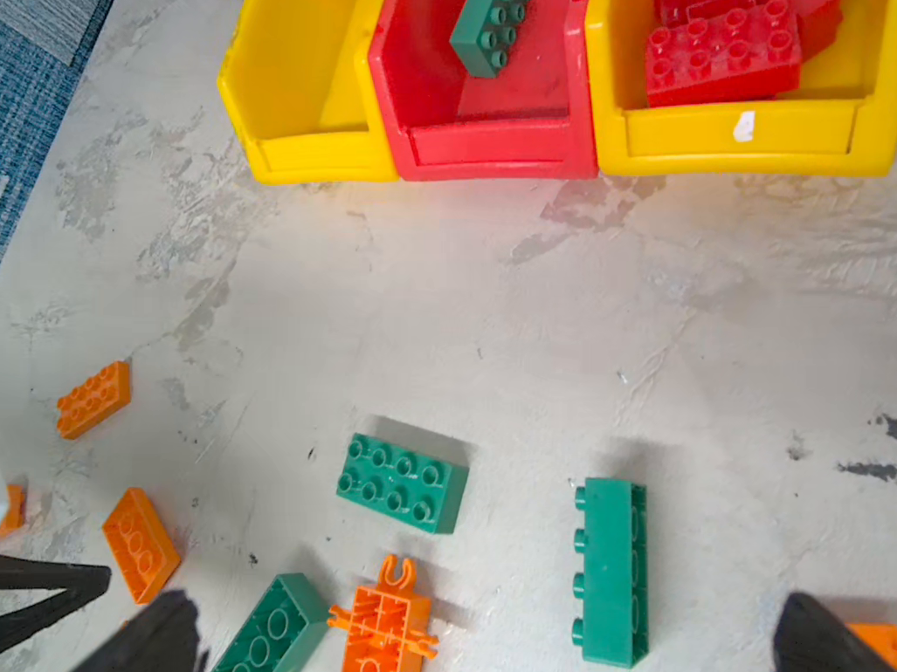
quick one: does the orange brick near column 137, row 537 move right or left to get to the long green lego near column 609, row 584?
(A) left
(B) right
(B)
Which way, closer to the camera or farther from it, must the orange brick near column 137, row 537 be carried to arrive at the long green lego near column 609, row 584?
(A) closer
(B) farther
(A)
